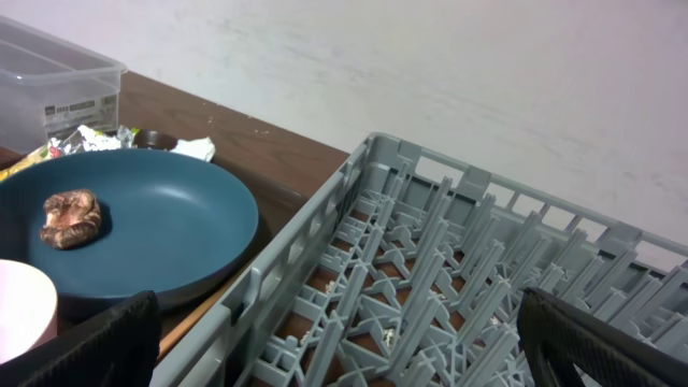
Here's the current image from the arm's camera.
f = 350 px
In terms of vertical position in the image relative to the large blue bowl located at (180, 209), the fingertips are further down.
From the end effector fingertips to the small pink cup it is 17.1 centimeters.
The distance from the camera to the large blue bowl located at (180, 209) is 36.6 centimeters.
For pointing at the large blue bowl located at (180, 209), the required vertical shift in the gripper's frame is down.
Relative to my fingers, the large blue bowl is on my left.
